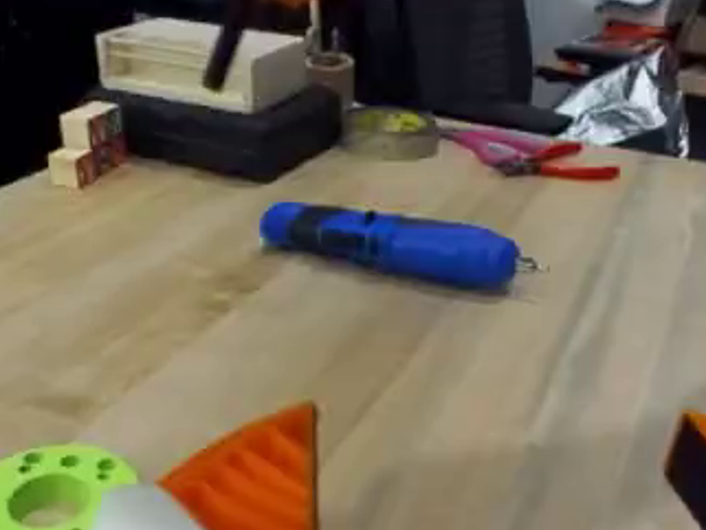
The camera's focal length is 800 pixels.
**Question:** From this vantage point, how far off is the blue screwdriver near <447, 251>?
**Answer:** Estimated at 0.594 meters.

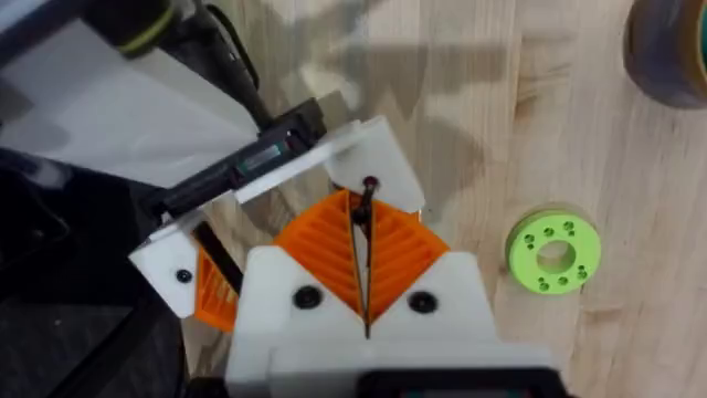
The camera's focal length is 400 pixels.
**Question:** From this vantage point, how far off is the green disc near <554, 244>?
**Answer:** Estimated at 0.414 meters.

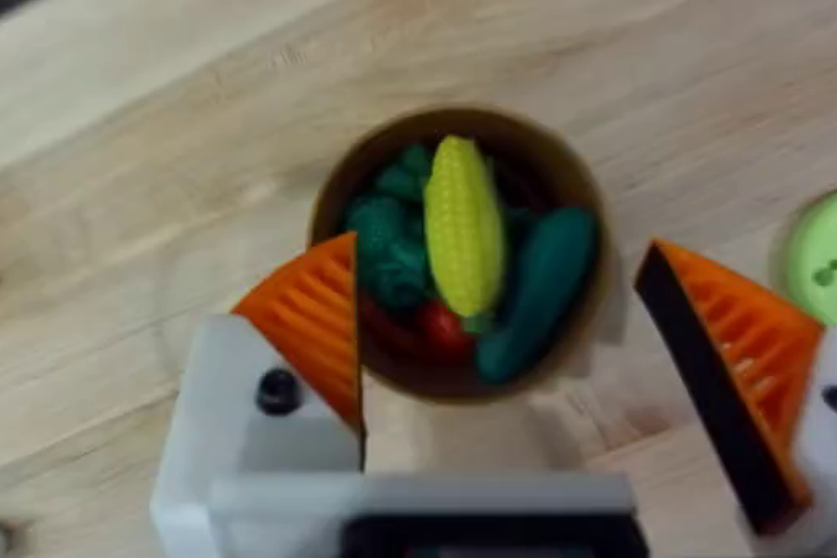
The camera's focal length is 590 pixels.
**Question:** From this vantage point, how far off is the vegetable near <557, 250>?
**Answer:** Estimated at 0.262 meters.

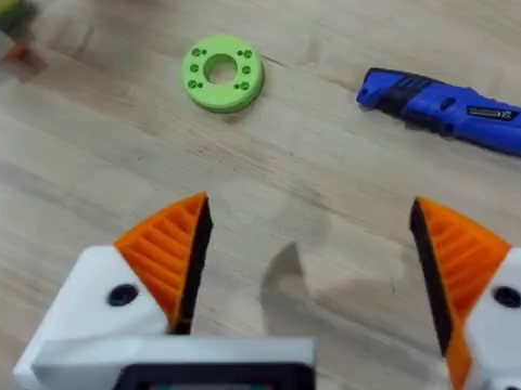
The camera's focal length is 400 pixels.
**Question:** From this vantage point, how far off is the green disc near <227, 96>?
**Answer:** Estimated at 0.427 meters.

